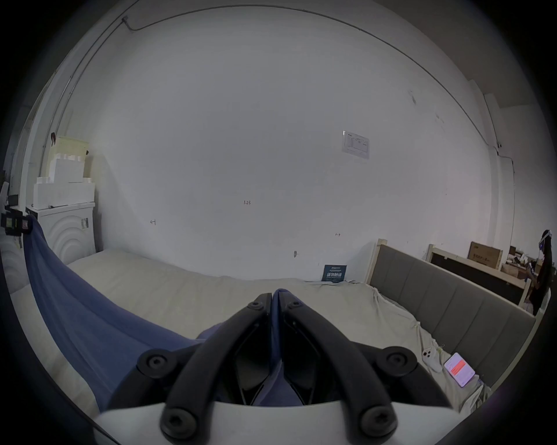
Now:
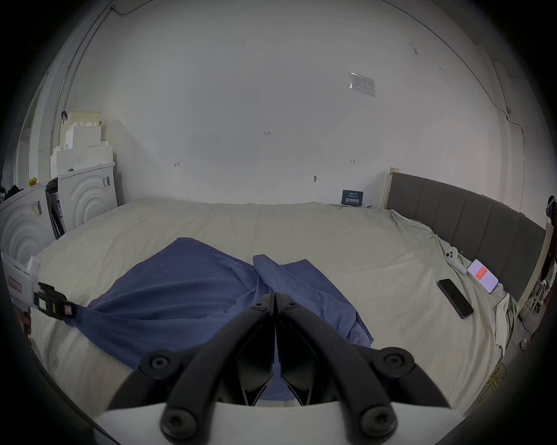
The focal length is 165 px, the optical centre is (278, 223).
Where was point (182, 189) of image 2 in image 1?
[158, 248]
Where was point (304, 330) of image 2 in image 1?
on the gripper
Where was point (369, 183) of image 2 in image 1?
[354, 255]
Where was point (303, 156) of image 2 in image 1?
[283, 230]
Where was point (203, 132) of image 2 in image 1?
[181, 193]
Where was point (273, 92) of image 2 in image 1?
[257, 155]
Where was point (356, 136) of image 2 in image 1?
[344, 207]
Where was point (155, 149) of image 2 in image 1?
[134, 199]
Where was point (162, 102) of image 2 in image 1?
[145, 149]
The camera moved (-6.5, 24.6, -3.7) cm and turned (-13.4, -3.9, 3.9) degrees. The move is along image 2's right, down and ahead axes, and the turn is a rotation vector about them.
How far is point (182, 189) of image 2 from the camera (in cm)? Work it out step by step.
Match in image 1: (158, 248)
Lens distortion: too large to triangulate
Depth by eye ~ 103.6 cm
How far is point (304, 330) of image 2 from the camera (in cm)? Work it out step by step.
Match in image 1: it moves with the camera, so can't triangulate
Depth by eye ~ 6.4 cm
